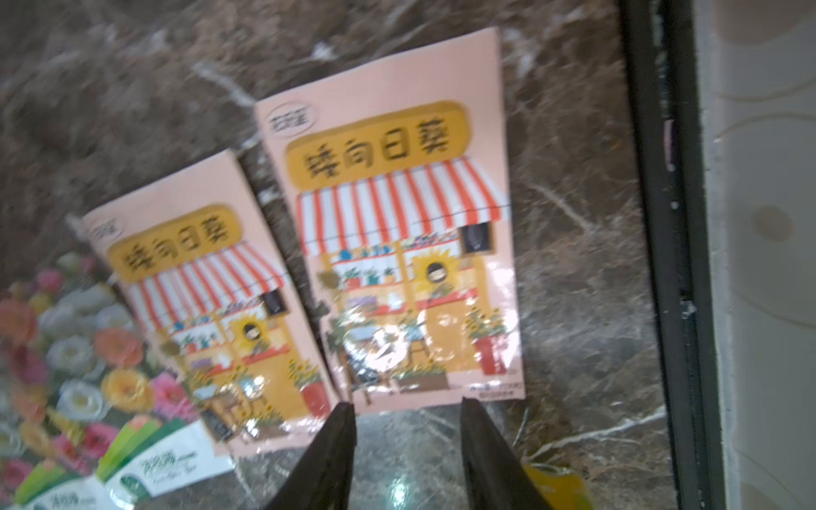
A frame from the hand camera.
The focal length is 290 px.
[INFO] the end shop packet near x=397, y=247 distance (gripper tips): 0.07m
